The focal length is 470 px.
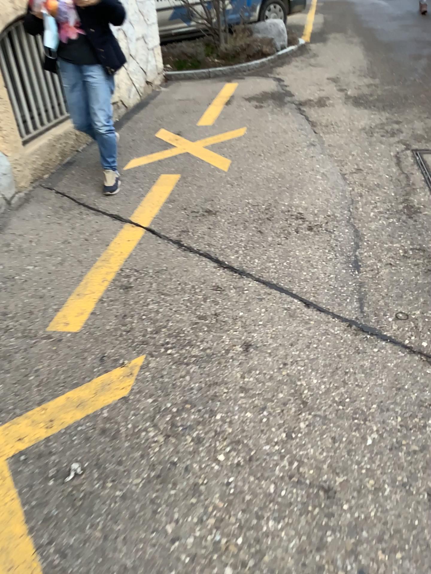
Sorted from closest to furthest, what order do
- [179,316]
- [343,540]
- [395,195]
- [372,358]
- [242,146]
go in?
[343,540]
[372,358]
[179,316]
[395,195]
[242,146]

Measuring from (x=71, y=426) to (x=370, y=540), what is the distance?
97cm

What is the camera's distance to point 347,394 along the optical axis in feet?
5.33

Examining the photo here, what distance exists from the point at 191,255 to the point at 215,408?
1033mm

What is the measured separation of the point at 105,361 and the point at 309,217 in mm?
1507

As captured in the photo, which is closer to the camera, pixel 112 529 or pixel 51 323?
pixel 112 529

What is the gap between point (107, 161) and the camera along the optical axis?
3.19m

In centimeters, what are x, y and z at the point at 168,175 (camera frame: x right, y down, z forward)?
(-33, -77, 343)

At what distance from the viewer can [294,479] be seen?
53.7 inches

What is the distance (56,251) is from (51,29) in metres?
1.37

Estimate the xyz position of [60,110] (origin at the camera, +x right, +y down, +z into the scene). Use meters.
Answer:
(-1.26, -1.40, 3.89)

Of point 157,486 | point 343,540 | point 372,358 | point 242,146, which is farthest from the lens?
point 242,146

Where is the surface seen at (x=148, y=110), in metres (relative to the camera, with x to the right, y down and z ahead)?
(-0.70, -1.79, 4.97)

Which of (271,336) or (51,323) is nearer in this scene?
(271,336)

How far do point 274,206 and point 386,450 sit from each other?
177cm

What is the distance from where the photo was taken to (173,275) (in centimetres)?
231

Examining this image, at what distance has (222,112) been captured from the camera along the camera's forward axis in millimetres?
4684

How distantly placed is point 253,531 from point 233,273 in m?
1.26

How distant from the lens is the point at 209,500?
1.33 m

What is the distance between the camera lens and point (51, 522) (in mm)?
1312

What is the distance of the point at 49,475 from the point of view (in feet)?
4.70

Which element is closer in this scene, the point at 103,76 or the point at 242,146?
the point at 103,76

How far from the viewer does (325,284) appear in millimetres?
2193
